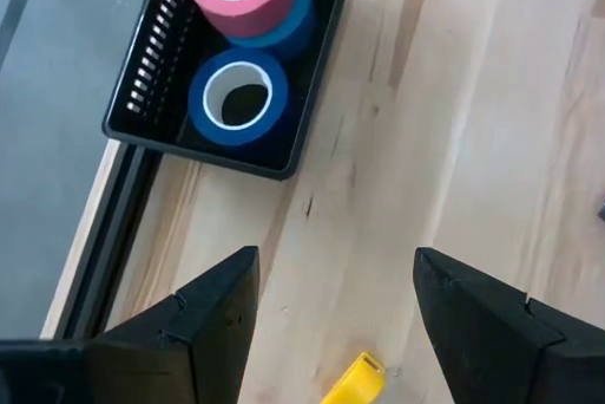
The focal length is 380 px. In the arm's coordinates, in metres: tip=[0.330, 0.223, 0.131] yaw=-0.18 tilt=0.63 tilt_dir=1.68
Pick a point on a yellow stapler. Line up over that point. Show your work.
Yellow stapler: at (350, 385)
Spot straight below the gripper: (365, 289)
Gap right in the image ≈ -0.009 m
Gap up in the image ≈ -0.049 m
Image right, in the arm's axes = (cos(yaw), sin(yaw)) = (cos(-0.18), sin(-0.18)) = (0.984, -0.179)
Image up, in the arm's axes = (-sin(yaw), cos(yaw)) = (0.179, 0.984)
Move = gap right * image right + gap up * image up = -0.009 * (0.984, -0.179) + (-0.049) * (0.179, 0.984) = (-0.018, -0.047) m
Goal = tip + move = (0.330, 0.223) + (-0.018, -0.047) = (0.312, 0.176) m
Distance to move = sqrt((-0.018)^2 + (-0.047)^2) = 0.050 m
Lined up to begin with (within 0.02 m)? 0.050 >= 0.02, so no
